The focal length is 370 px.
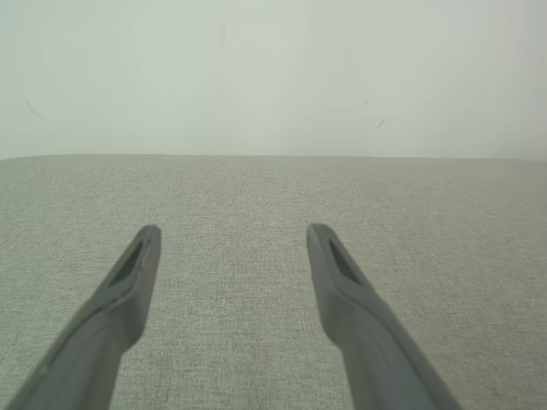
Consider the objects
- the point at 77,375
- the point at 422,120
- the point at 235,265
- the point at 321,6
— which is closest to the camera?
the point at 77,375

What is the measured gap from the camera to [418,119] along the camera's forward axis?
0.672 meters

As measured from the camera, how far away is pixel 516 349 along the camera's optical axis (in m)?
0.227

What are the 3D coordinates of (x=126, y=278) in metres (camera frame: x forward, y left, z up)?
(0.080, 0.033, -0.017)

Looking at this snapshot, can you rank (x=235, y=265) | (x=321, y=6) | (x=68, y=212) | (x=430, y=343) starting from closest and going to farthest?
(x=430, y=343), (x=235, y=265), (x=68, y=212), (x=321, y=6)

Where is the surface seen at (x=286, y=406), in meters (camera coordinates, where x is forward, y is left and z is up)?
(0.185, -0.007, -0.105)

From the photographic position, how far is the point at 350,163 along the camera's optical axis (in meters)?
0.468

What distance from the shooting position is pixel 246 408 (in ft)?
0.596

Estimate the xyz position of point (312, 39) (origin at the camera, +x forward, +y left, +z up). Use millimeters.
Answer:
(593, -60, 258)

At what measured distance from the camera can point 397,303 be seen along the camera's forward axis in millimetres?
249

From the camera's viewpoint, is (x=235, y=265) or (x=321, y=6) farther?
(x=321, y=6)

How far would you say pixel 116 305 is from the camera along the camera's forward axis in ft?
0.238

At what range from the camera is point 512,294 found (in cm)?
26.6

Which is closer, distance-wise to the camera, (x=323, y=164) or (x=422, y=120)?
(x=323, y=164)

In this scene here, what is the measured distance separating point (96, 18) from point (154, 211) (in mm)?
392

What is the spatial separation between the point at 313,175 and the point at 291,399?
0.890 ft

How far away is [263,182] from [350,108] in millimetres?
325

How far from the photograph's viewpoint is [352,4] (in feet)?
1.893

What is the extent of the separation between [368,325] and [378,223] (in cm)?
26.5

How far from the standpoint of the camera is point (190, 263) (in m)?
0.266

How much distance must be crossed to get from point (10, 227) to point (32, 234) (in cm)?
3.0

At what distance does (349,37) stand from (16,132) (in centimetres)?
57.9

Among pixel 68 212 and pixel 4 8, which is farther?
pixel 4 8
